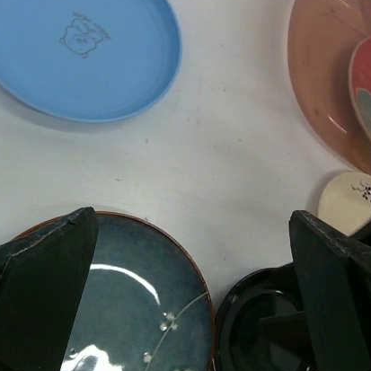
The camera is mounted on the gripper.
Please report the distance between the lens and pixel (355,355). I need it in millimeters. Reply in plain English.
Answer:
Roughly 83 mm from the viewpoint.
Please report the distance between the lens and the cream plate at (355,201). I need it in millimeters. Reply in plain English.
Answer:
Roughly 456 mm from the viewpoint.
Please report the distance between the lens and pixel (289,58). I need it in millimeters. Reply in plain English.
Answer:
Roughly 467 mm from the viewpoint.
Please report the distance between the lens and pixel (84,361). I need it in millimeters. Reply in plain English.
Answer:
Roughly 302 mm from the viewpoint.
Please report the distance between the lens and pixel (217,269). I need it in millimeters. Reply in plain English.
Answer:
Roughly 370 mm from the viewpoint.
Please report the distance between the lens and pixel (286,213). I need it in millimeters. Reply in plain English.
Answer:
Roughly 416 mm from the viewpoint.
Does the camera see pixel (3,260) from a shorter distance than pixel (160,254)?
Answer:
yes
